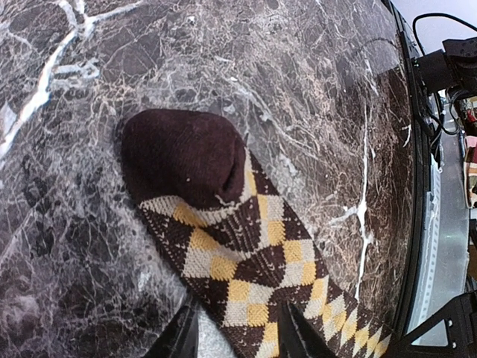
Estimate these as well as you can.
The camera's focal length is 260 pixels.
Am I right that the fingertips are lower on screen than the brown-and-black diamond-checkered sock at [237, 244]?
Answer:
yes
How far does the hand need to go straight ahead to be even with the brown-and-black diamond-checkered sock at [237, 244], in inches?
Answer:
about 0.9 inches
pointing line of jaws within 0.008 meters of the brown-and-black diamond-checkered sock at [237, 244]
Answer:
no
